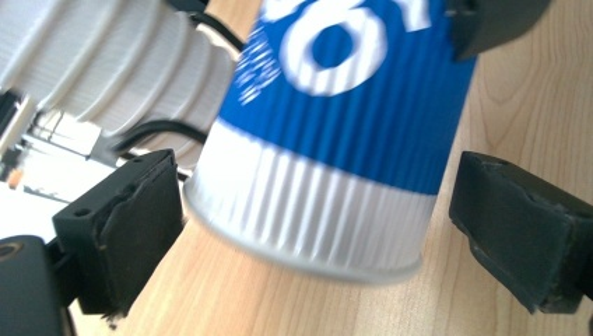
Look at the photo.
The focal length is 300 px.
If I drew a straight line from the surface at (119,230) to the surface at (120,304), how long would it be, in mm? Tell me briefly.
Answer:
Around 17 millimetres, point to point.
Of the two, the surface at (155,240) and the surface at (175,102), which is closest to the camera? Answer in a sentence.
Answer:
The closer one is the surface at (155,240).
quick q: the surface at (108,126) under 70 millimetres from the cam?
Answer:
no
